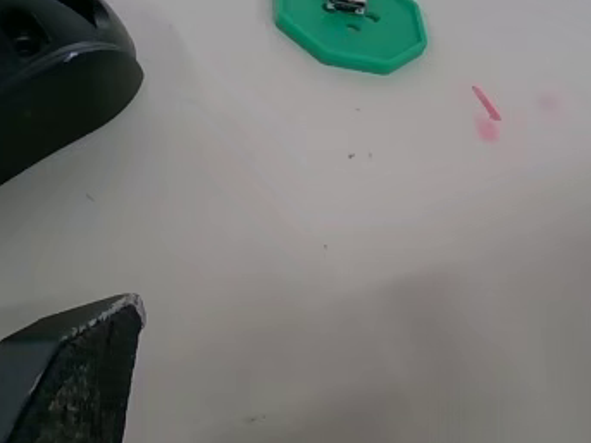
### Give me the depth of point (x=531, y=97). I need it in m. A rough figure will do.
I'd say 0.20 m.

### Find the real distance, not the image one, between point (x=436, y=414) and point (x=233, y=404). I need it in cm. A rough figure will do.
Looks like 4 cm.

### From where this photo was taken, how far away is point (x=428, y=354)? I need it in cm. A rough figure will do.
Roughly 14 cm.

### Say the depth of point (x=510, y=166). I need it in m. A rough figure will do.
The camera is 0.18 m from point (x=510, y=166).

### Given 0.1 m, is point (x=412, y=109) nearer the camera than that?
No.

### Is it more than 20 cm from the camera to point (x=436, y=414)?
No.

